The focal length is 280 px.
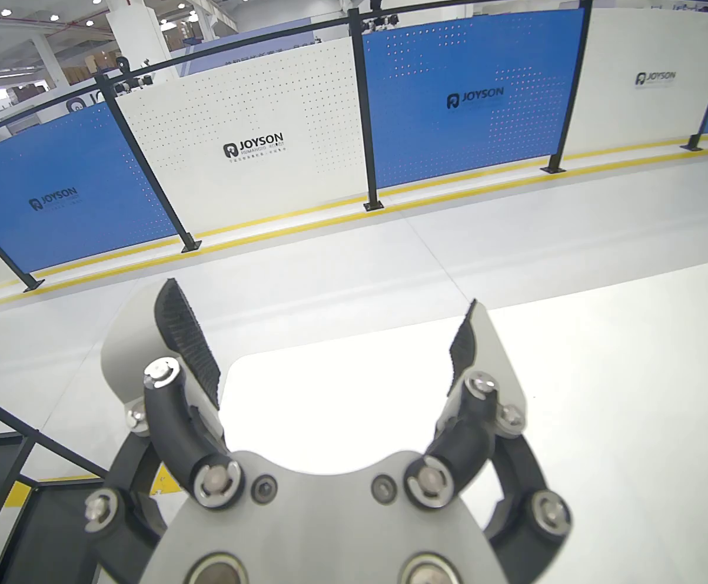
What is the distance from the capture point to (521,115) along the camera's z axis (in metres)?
1.931

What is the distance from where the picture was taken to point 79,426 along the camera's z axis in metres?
1.082

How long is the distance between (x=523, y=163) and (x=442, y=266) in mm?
1367

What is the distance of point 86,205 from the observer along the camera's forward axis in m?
1.708

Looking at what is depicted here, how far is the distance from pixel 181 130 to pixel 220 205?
503mm

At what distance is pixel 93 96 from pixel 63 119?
0.740ft

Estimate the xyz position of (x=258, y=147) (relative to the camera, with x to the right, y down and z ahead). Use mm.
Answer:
(-611, -923, 1737)

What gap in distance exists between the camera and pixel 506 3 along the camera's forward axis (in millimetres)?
1560

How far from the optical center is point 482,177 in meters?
2.152

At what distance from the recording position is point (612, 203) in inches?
68.85

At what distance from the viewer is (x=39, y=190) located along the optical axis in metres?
1.567

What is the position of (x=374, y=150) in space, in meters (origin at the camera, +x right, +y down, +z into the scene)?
(0.139, -0.954, 1.892)

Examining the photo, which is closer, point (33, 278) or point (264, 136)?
point (264, 136)

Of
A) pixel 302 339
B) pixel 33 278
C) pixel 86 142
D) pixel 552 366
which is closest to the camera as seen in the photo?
pixel 552 366

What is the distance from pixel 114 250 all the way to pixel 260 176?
131.9 cm

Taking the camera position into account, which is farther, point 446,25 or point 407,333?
point 446,25

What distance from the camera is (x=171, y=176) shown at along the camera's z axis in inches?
68.02

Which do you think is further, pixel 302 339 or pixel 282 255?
pixel 282 255

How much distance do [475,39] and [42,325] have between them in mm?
3271

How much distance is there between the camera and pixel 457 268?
1.495m

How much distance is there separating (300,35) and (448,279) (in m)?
1.534

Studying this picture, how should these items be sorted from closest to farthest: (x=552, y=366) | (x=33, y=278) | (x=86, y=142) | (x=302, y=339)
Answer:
(x=552, y=366)
(x=302, y=339)
(x=86, y=142)
(x=33, y=278)

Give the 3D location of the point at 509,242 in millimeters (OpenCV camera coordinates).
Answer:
(866, -277, 1605)
